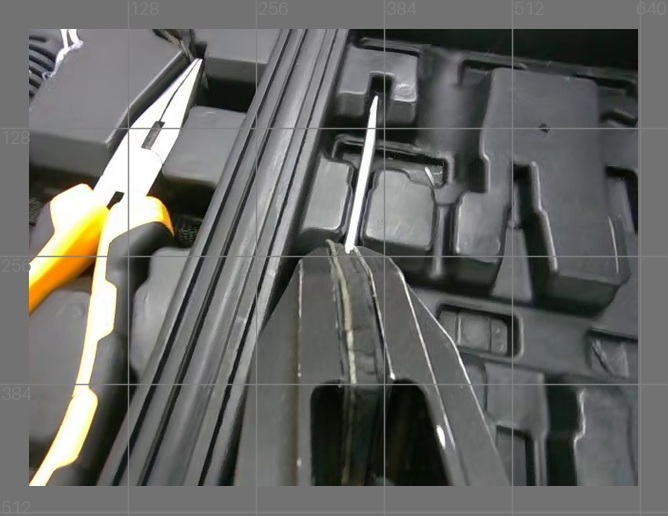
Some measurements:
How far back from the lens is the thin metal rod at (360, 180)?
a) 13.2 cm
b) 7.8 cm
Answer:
a
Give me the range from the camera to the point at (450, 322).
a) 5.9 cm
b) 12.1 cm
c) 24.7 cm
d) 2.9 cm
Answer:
b
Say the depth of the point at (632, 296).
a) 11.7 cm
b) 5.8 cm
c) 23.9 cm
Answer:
a
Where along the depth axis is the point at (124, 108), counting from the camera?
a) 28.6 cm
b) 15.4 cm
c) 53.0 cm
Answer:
b
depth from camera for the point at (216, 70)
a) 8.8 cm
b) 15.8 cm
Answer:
b
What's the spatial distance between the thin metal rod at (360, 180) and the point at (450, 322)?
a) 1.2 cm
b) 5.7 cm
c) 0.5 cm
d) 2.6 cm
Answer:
b
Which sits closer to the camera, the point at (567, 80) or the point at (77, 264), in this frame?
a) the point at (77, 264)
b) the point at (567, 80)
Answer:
a
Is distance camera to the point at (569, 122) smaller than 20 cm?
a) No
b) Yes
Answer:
b
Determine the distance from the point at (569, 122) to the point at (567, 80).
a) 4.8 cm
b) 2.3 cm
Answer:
b
